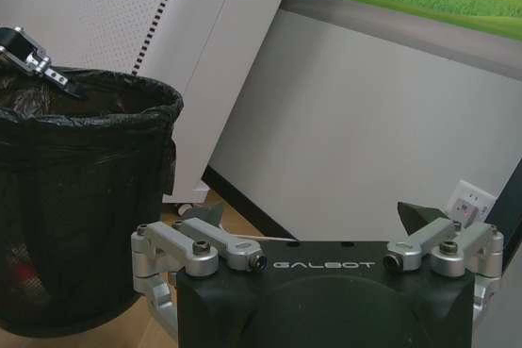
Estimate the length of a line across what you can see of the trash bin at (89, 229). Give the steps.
Actual size ≈ 32.4 cm
Edges: (89, 71), (89, 327)
Size in pixels = 327 − 71 = 256 px
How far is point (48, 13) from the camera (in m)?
1.254
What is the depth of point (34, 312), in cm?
39.2
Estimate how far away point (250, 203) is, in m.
1.219
